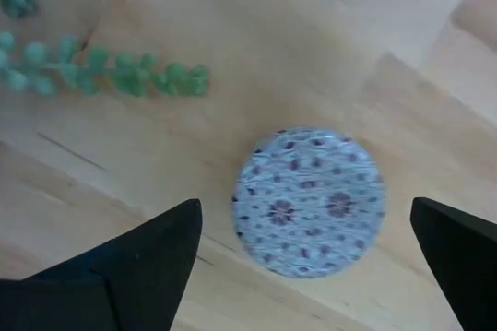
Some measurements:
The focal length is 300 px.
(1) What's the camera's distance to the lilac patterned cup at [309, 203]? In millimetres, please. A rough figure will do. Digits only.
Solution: 113
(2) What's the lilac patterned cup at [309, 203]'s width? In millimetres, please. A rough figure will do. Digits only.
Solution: 59
